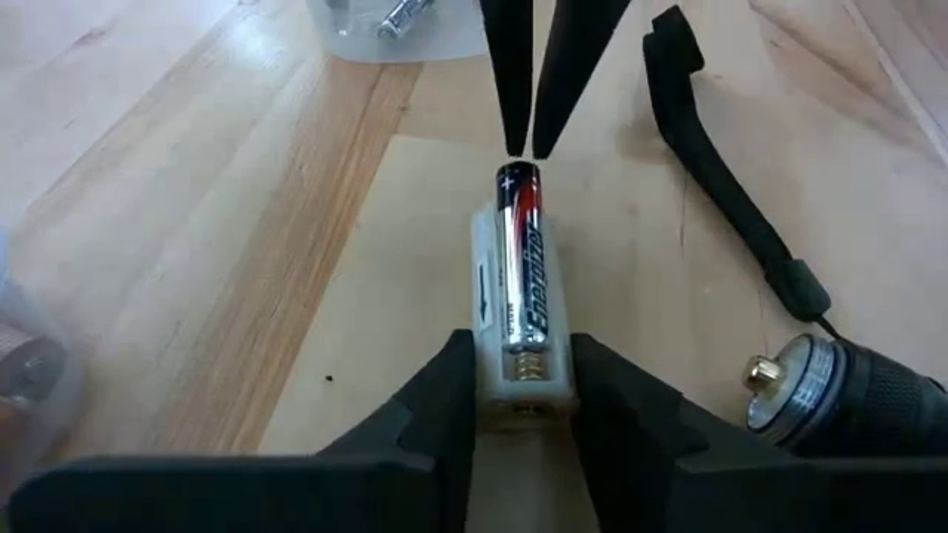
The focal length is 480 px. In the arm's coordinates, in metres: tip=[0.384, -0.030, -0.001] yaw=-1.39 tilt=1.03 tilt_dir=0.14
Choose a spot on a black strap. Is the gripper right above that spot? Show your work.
Black strap: at (670, 45)
Where the gripper would land: (522, 356)
Error right in the image ≈ 0.052 m
Error up in the image ≈ 0.103 m
Image right, in the arm's axes = (cos(yaw), sin(yaw)) = (cos(-1.39), sin(-1.39)) = (0.180, -0.984)
Image up, in the arm's axes = (-sin(yaw), cos(yaw)) = (0.984, 0.180)
Move = error right · image right + error up · image up = 0.052 · (0.180, -0.984) + 0.103 · (0.984, 0.180) = (0.111, -0.033) m
Goal = tip + move = (0.384, -0.030) + (0.111, -0.033) = (0.495, -0.063) m
Length of the move = √(0.111² + (-0.033)²) = 0.116 m
Lined up (within 0.02 m)? 0.116 ≥ 0.02, so no
